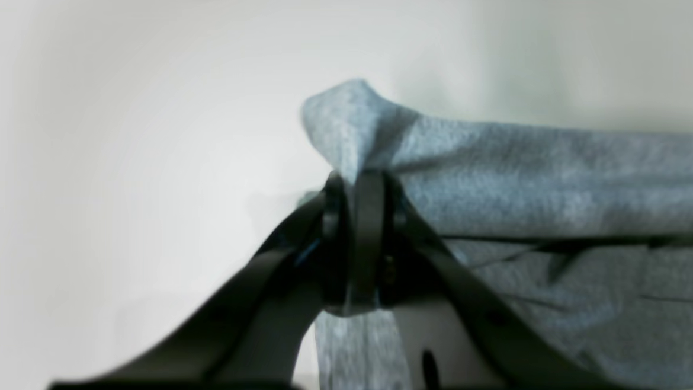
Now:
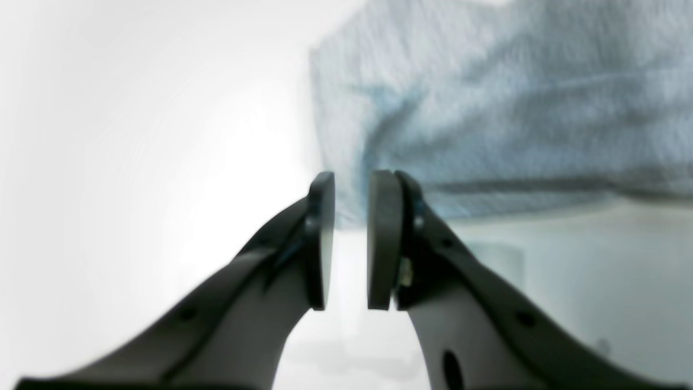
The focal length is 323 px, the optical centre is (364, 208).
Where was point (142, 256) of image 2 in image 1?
out of view
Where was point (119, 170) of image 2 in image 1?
[97, 325]
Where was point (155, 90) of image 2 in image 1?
[152, 243]
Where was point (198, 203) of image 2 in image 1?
hidden
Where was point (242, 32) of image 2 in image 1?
[251, 195]
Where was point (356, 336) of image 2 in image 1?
out of view
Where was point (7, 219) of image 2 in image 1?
out of view
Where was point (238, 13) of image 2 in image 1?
[249, 176]
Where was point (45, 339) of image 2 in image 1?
out of view
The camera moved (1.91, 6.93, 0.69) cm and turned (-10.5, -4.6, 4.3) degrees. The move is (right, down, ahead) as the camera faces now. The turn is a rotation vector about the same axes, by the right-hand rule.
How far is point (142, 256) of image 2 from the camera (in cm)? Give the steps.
Same point in image 1: out of view, so can't triangulate
Estimated depth ≈ 20.9 cm
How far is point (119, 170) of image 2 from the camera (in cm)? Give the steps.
Same point in image 1: (97, 325)
Lens distortion: small
Corrected for the turn = (97, 325) rotated by (10.5, 4.6, -4.3) degrees = (156, 273)
Disparity in y = 273 − 170 = 103 px
Pixels from centre = 273 − 208 = 65 px
Depth = (focal length × move down − pixels from centre × move ahead) ÷ disparity = (323 × 6.93 − 65 × 0.69) ÷ 103 = (2238.39 − 44.85) ÷ 103 = 2193.54 ÷ 103 = 21.3 cm
